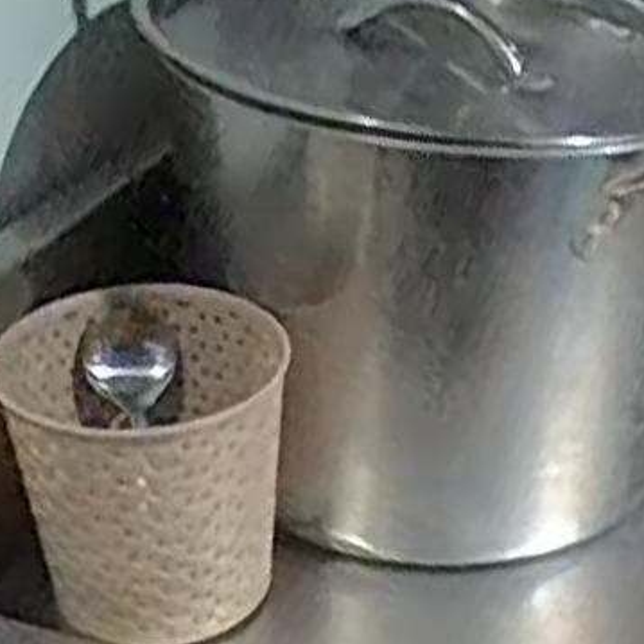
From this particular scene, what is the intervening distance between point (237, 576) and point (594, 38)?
410 mm

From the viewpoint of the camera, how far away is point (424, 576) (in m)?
0.746

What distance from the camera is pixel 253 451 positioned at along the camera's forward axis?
25.55 inches

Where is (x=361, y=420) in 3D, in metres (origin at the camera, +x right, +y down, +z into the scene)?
(0.021, 0.052, 0.723)

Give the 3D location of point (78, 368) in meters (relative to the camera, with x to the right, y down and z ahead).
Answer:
(-0.125, 0.024, 0.717)

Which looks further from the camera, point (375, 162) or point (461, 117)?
point (461, 117)

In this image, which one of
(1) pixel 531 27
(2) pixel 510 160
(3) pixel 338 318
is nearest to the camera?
(2) pixel 510 160

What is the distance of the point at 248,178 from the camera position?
0.695m

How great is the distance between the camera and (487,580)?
0.749 meters

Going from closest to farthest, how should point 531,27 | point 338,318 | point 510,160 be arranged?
point 510,160, point 338,318, point 531,27

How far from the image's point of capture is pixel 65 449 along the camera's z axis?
2.038ft

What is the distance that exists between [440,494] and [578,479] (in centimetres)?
7.6

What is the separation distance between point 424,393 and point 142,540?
0.167 m

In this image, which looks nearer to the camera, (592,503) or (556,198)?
(556,198)

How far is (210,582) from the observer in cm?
66.6

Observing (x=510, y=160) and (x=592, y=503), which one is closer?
(x=510, y=160)

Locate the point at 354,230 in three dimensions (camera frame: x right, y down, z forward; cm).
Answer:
(1.6, -4.4, 68.1)

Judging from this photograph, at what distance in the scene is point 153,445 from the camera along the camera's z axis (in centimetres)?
61.1

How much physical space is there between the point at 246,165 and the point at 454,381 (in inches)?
5.92

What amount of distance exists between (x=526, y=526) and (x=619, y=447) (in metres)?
0.068

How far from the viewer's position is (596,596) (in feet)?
2.516

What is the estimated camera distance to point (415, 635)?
73.3 cm

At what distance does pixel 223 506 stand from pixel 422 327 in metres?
0.137
